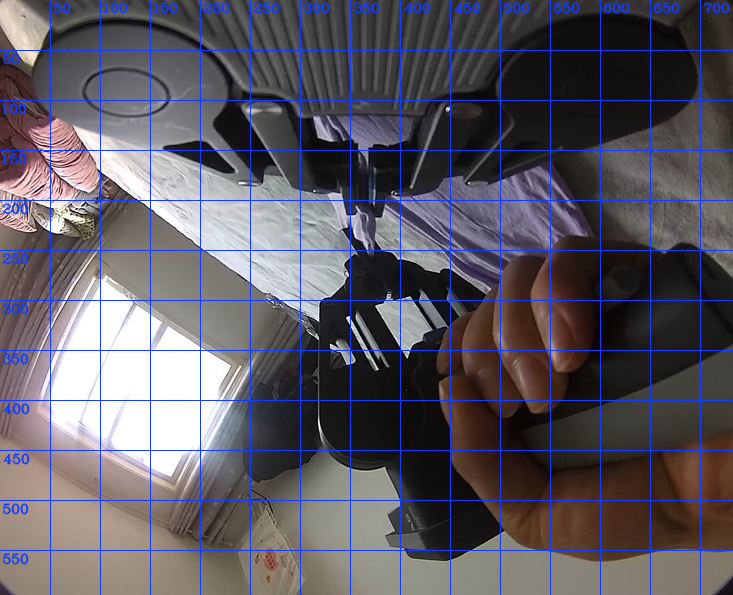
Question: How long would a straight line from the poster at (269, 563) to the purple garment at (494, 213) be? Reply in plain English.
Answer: A string stretched from the poster at (269, 563) to the purple garment at (494, 213) would measure 98.0 in.

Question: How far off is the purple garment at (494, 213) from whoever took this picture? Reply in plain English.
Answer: The z-distance from the camera to the purple garment at (494, 213) is 8.8 in.

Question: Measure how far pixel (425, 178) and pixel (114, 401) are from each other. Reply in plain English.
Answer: The estimated distance from pixel (114, 401) to pixel (425, 178) is 119.5 in.

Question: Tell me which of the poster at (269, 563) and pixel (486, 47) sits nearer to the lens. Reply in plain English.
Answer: Of the poster at (269, 563) and pixel (486, 47), the camera is closer to pixel (486, 47).

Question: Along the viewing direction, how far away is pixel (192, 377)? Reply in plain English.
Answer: Pixel (192, 377) sits 97.2 in from the camera.

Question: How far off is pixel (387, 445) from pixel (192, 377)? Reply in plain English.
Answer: The direct distance between pixel (192, 377) and pixel (387, 445) works out to 110.5 in.

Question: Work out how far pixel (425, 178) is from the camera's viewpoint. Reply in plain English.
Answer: The z-distance from the camera to pixel (425, 178) is 3.5 in.

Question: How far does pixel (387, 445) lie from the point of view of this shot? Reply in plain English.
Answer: The z-distance from the camera to pixel (387, 445) is 5.1 in.

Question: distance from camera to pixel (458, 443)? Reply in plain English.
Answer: The estimated depth of pixel (458, 443) from the camera is 4.0 in.

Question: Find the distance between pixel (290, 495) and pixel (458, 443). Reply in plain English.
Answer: Pixel (290, 495) and pixel (458, 443) are 104.8 in apart.

